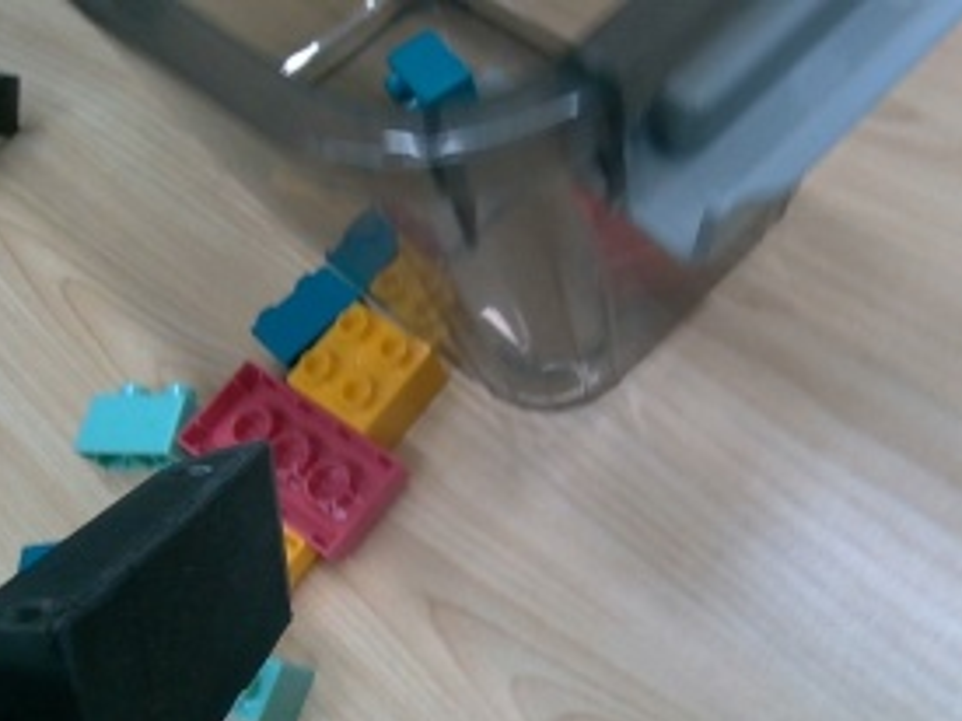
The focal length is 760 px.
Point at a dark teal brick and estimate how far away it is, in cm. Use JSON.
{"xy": [306, 309], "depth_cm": 23.3}
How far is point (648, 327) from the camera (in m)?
0.20
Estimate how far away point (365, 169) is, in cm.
10.1
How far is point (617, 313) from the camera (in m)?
0.18
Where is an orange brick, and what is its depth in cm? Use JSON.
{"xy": [369, 372], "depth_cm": 21.6}
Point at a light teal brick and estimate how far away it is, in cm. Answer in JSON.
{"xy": [138, 421], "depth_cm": 22.3}
